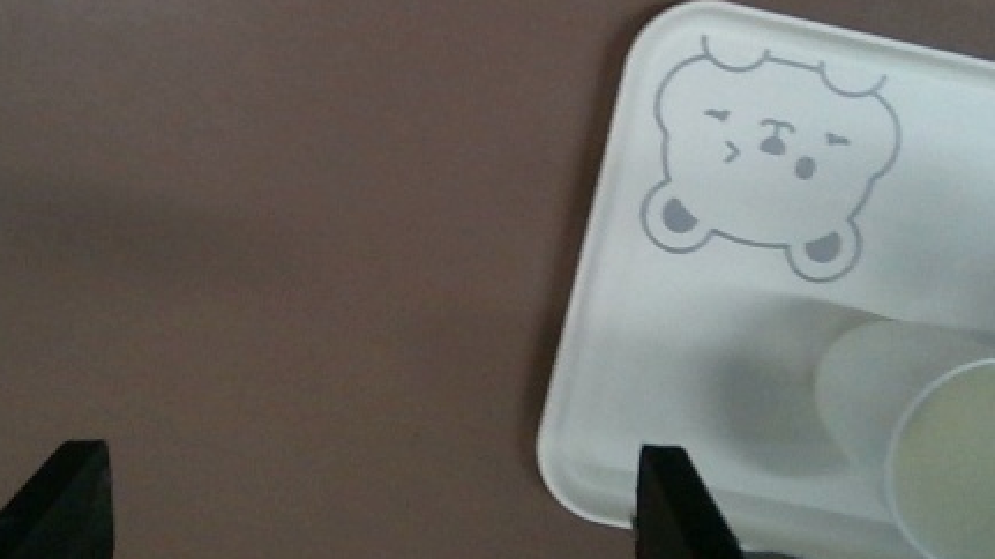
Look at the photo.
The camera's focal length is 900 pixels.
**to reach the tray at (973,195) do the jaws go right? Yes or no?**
yes

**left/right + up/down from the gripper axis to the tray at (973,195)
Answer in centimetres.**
Shift 23.7cm to the right and 2.6cm up.

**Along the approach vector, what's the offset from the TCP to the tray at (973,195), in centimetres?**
Roughly 21.1cm ahead of the tips.

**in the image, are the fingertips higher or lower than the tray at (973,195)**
In the image, the fingertips appear lower than the tray at (973,195).

